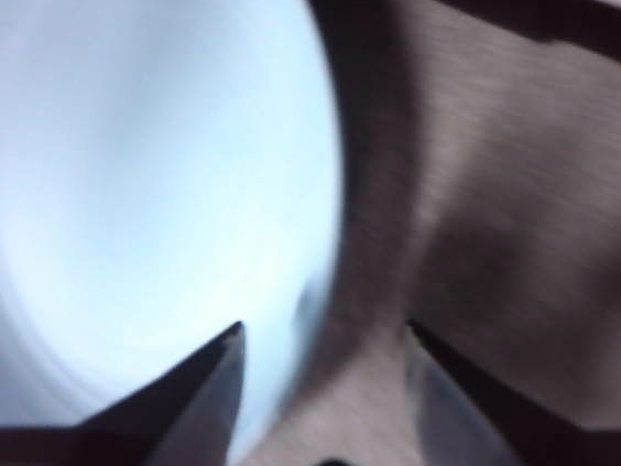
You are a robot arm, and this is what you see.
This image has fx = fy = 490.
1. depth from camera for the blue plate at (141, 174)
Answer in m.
0.17 meters
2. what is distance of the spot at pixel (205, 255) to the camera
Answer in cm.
16 centimeters
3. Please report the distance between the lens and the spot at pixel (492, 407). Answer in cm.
9 centimeters
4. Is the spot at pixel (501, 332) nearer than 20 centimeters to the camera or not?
Yes
